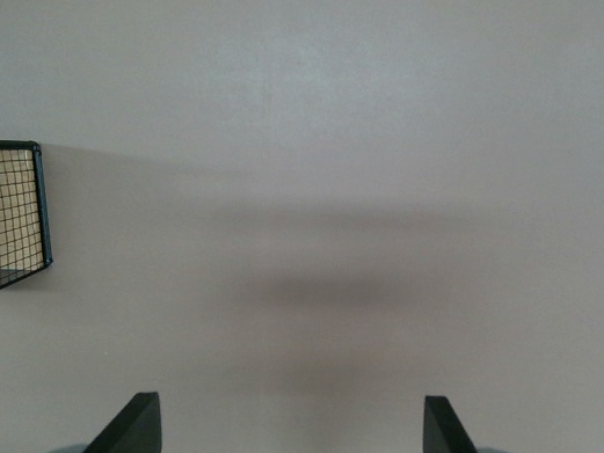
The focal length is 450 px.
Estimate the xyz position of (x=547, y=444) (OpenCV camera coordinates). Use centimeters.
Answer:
(35.9, 31.8, 61.9)

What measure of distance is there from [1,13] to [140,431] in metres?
0.589

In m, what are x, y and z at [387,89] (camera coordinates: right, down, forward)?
(0.103, -0.163, 0.535)

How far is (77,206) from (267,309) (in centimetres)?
27.5

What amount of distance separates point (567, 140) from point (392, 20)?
25.9 cm

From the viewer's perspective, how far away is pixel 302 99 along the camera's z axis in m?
0.542

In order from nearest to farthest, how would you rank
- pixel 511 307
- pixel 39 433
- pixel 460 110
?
pixel 460 110
pixel 511 307
pixel 39 433

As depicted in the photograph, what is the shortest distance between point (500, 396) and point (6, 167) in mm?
690

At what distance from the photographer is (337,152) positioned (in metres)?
0.552

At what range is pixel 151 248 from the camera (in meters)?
0.589

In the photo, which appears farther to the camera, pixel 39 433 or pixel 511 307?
pixel 39 433

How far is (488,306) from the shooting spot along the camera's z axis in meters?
0.582

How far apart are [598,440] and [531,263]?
0.981ft

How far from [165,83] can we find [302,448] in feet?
1.727

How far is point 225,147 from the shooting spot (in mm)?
557

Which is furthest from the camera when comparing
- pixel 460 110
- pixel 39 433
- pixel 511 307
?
pixel 39 433

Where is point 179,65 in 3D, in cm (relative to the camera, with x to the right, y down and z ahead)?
(-14.4, -18.9, 54.2)

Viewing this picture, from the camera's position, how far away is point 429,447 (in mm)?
132

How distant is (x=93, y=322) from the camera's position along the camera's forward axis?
2.015 feet

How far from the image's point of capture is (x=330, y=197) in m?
0.563

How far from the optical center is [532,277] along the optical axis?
0.572 meters

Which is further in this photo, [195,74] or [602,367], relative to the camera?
[602,367]

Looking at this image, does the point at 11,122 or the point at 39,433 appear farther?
the point at 39,433
